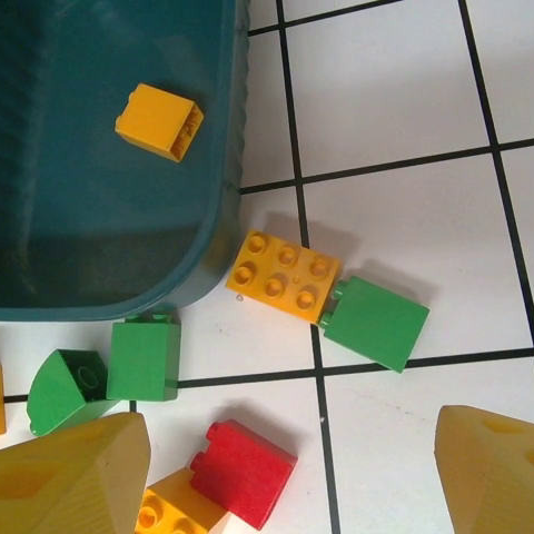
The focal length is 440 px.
Which way should I slide the picture under the crop box to centre the teal container @ x=68, y=190, right or left?

right

If this photo were cut into a left photo and a right photo, which one, left or right, would the teal container @ x=68, y=190 mostly be missing from?

right

